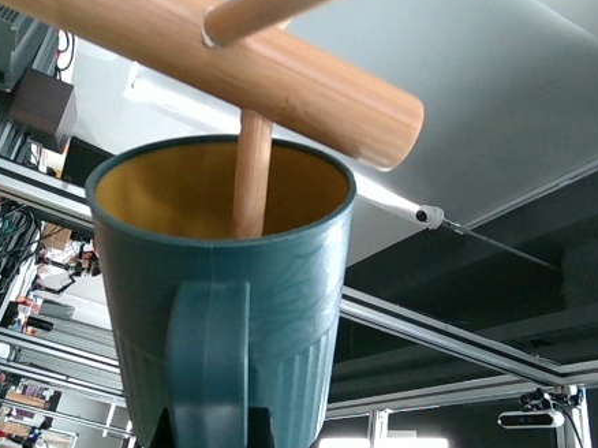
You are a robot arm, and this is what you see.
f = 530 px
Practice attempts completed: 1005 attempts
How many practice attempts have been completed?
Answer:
1005 attempts
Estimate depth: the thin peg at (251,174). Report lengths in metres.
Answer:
~0.16 meters
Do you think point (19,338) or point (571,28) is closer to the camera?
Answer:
point (19,338)
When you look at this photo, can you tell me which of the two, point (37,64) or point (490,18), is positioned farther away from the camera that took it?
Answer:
point (490,18)
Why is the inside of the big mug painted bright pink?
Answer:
The inside of the mug isn't pink; it's a yellow-orange colour.
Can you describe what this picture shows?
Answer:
A teal mug is close to the camera with wooden pegs in and above it, and a metal frame, a ceiling light and a cluttered workspace are behind.
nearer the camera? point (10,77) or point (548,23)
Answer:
point (10,77)
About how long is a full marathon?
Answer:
About 42.2 kilometres
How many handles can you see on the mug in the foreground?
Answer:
You can see one handle on the mug.
